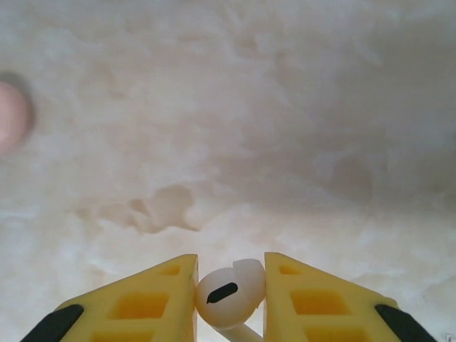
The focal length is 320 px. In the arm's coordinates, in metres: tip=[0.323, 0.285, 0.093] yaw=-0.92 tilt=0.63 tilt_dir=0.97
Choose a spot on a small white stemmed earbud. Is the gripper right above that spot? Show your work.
Small white stemmed earbud: at (229, 295)
Going straight down, the gripper lands at: (230, 270)
Error right in the image: about 0.001 m
Error up in the image: about -0.006 m
Image right, in the arm's axes = (cos(yaw), sin(yaw)) = (cos(-0.92), sin(-0.92)) = (0.606, -0.796)
Image up, in the arm's axes = (-sin(yaw), cos(yaw)) = (0.796, 0.606)
Move = error right * image right + error up * image up = 0.001 * (0.606, -0.796) + (-0.006) * (0.796, 0.606) = (-0.004, -0.004) m
Target = tip + move = (0.323, 0.285) + (-0.004, -0.004) = (0.319, 0.281) m
Length of the move = sqrt((-0.004)^2 + (-0.004)^2) = 0.006 m
Lined up (within 0.02 m)? 0.006 < 0.02, so yes
